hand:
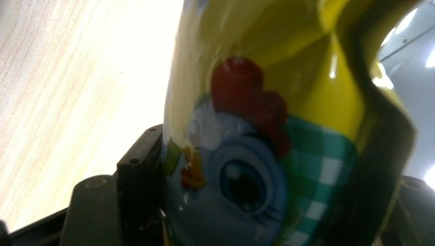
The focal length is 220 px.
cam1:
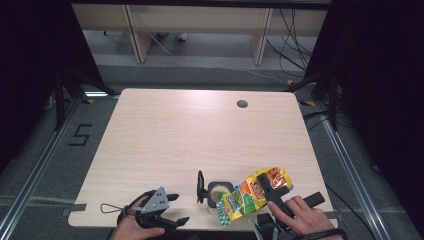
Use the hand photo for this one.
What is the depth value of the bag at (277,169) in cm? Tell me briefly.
Roughly 5.5 centimeters.
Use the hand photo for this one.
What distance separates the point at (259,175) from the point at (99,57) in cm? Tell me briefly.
approx 19.2 centimeters
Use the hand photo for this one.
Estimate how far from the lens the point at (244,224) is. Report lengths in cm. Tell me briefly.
6.2 centimeters.
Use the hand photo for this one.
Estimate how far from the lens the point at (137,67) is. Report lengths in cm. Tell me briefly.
I'd say 24.3 centimeters.
